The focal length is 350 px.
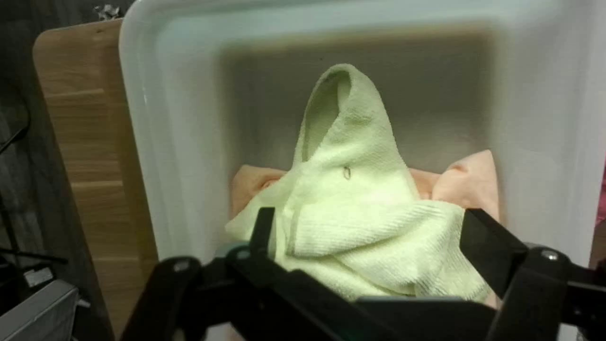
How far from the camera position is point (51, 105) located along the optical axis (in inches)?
25.58

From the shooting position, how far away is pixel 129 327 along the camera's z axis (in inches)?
3.28

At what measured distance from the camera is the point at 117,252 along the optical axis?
72.6 centimetres

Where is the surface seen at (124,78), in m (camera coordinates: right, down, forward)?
(-0.112, -0.058, 0.217)

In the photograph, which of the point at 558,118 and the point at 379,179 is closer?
the point at 558,118

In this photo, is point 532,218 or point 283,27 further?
point 283,27

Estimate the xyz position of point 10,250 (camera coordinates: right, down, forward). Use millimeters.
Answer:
(-1488, 395, 1761)

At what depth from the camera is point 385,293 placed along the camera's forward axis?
0.782 ft

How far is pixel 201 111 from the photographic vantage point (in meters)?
0.276

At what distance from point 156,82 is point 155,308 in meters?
0.177

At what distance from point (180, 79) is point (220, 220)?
12.5cm

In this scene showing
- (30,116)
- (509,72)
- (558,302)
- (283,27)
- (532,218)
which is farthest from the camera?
(30,116)

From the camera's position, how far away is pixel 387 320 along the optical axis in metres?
0.087

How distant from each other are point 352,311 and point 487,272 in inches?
3.28

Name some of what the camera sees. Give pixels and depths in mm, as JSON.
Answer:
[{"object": "pale yellow-green towel", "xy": [355, 227], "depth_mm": 246}, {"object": "peach cloth", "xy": [468, 182], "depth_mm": 260}]

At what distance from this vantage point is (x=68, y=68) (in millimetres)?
625

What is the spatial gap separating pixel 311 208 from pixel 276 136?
7.9 centimetres

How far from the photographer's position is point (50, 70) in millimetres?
631
